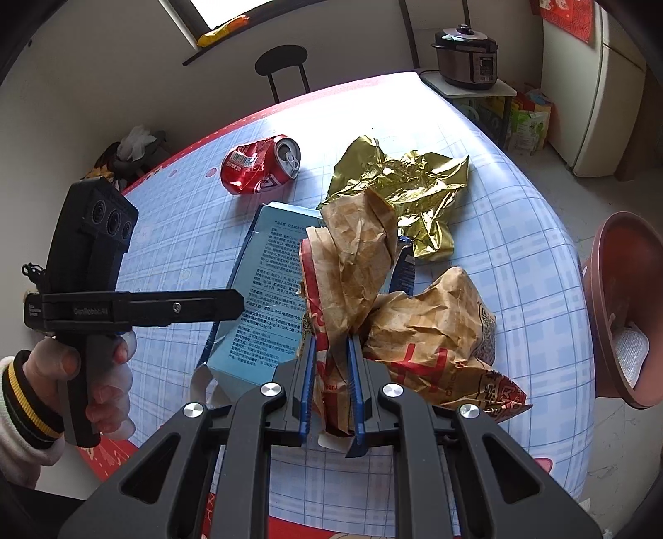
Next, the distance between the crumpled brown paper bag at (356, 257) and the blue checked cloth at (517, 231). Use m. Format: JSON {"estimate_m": 0.141}
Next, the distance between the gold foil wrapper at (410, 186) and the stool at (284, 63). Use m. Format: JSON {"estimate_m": 0.985}
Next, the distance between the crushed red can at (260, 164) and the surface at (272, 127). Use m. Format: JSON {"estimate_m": 0.185}
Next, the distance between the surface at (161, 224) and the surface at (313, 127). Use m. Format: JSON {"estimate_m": 0.316}
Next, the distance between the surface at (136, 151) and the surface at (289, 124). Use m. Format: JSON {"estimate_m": 1.052}
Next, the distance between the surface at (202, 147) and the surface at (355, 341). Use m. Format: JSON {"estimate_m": 0.573}
